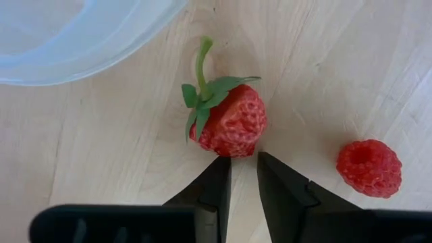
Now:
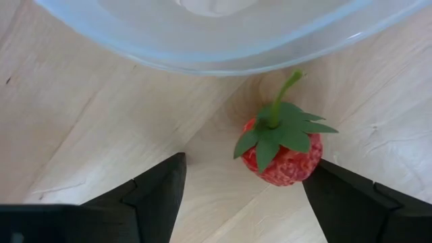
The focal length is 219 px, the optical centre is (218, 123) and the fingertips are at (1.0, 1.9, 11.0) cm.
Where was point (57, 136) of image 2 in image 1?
[45, 187]
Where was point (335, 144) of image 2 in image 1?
[288, 96]
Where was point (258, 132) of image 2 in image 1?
[197, 110]
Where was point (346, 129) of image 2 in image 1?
[292, 77]
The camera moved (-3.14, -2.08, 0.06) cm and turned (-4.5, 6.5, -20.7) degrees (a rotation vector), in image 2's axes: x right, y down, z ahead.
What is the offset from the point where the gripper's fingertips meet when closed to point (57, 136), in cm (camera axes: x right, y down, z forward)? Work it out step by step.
Match in image 1: (45, 187)
Lens distortion: small
Without the rotation = (45, 187) rotated by (4.5, -6.5, 20.7) degrees = (-7, 99)
Shift in x = -7 - 57 = -64 px
Pixels from centre = -7 - 218 = -225 px
Depth = (focal length * move right - pixels from centre * move ahead) / shift = (219 * (-3.14) - (-225) * 0.06) / (-64) = (-687.66 - (-13.5)) / (-64) = -674.16 / (-64) = 10.5 cm
Right of the camera = (x - centre x) * depth / focal length = (57 - 218) * 10.5 / 219 = -7.7 cm
Down from the camera = (y - centre y) * depth / focal length = (136 - 123) * 10.5 / 219 = 0.6 cm
From the fingertips = (right, down, depth) - fingertips = (-7.7, 0.6, 10.5) - (1.0, 1.9, 11.0) = (-8.7, -1.3, -0.5) cm
Would the fingertips close on that exact spot? no
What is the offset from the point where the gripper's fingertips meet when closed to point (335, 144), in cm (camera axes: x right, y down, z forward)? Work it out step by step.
Match in image 1: (288, 96)
Lens distortion: small
Without the rotation = (288, 96) rotated by (4.5, -6.5, 20.7) degrees = (270, 101)
Shift in x = 270 - 335 = -65 px
Pixels from centre = 270 - 218 = 52 px
Depth = (focal length * move right - pixels from centre * move ahead) / shift = (219 * (-3.14) - 52 * 0.06) / (-65) = (-687.66 - 3.12) / (-65) = -690.78 / (-65) = 10.6 cm
Right of the camera = (x - centre x) * depth / focal length = (335 - 218) * 10.6 / 219 = 5.7 cm
Down from the camera = (y - centre y) * depth / focal length = (144 - 123) * 10.6 / 219 = 1.0 cm
From the fingertips = (right, down, depth) - fingertips = (5.7, 1.0, 10.6) - (1.0, 1.9, 11.0) = (4.7, -0.9, -0.4) cm
Would the fingertips close on that exact spot? maybe
